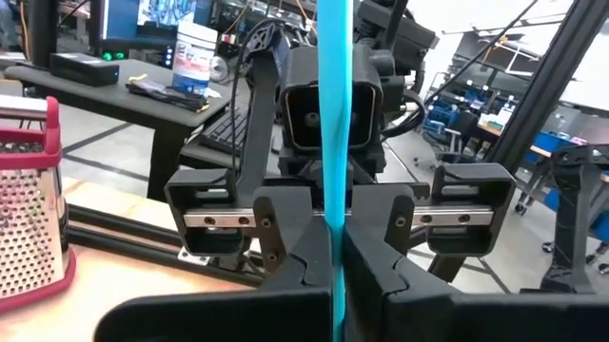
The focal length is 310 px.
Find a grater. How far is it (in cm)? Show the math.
Pixel: (36, 256)
Edge pixels: (37, 99), (37, 300)
Span in pixels = 300 − 99 = 201 px
Real span ≈ 24.5 cm
Distance from the camera = focal length × real span ÷ span in pixels = 310 × 24.5 ÷ 201 = 37.8 cm
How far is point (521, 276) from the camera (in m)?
2.75
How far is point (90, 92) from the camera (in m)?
0.76
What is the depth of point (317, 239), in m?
0.09
